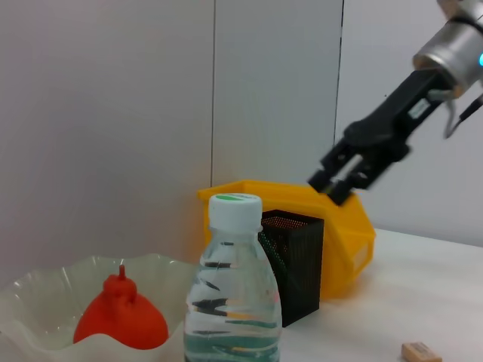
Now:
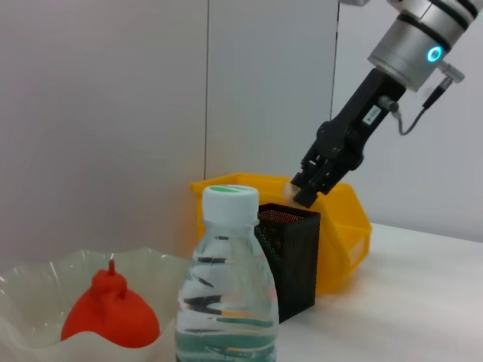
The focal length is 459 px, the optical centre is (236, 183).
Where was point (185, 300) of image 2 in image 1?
[193, 303]
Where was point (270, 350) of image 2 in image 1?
[273, 350]
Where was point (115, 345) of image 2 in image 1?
[126, 347]
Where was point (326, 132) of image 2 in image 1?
moved
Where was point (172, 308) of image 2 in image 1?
[180, 311]
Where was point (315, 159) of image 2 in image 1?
moved
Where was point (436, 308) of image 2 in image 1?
[438, 312]
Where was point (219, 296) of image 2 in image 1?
[224, 299]
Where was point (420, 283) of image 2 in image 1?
[423, 287]
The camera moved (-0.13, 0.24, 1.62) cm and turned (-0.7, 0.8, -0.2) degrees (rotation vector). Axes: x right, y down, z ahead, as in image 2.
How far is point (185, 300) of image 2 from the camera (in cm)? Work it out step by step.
Match in image 1: (193, 303)
Lens distortion: small
Corrected for the turn = (193, 303) rotated by (0.7, -0.8, 0.2) degrees = (186, 297)
Parallax in y = 297 - 300 = -3 px, too small to triangulate
Depth by eye: about 25.9 cm
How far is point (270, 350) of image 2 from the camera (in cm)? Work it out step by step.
Match in image 1: (273, 350)
Lens distortion: small
Corrected for the turn = (273, 350) rotated by (0.7, -0.8, 0.2) degrees = (266, 344)
Parallax in y = 344 - 350 = -6 px, too small to triangulate
Depth by eye: about 25.8 cm
